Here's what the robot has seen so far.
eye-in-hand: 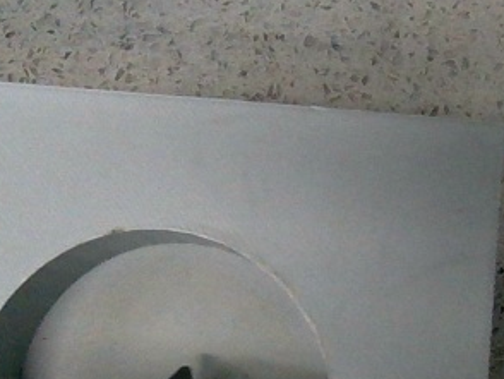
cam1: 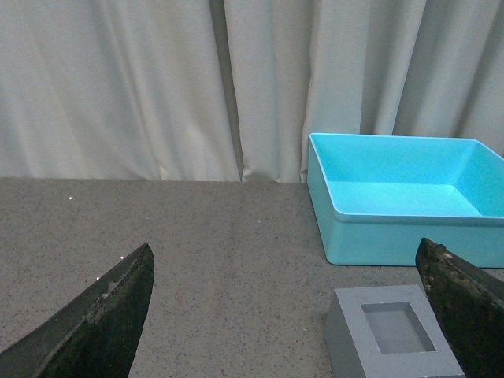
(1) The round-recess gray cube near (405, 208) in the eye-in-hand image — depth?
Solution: About 9.1 cm from the camera.
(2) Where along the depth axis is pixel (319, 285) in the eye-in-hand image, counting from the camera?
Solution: About 9.1 cm from the camera.
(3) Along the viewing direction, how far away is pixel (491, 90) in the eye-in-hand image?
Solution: Approximately 17.5 cm.
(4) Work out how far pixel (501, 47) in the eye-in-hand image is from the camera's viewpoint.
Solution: I'd say 17.7 cm.
